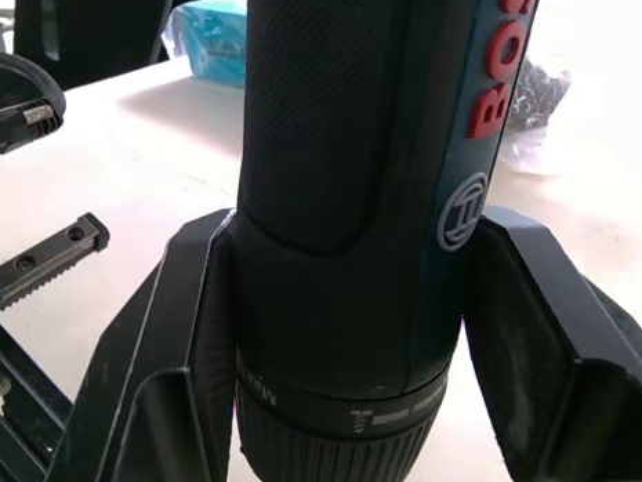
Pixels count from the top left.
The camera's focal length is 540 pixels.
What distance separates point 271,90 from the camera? About 6.5 cm from the camera.
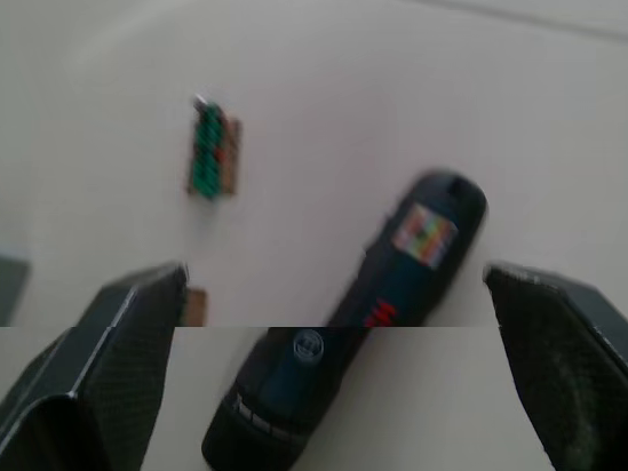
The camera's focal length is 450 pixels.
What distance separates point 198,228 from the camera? About 22.5 cm from the camera.
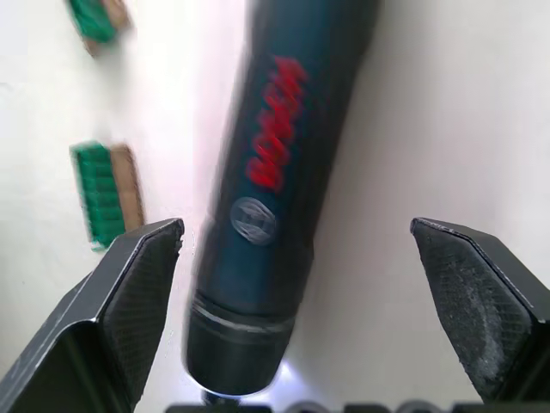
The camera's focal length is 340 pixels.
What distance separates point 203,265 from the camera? About 10.8 cm from the camera.
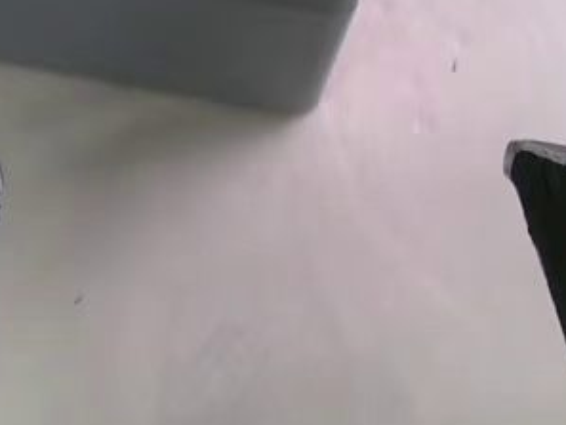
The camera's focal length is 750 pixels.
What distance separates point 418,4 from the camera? About 14.6 cm from the camera.
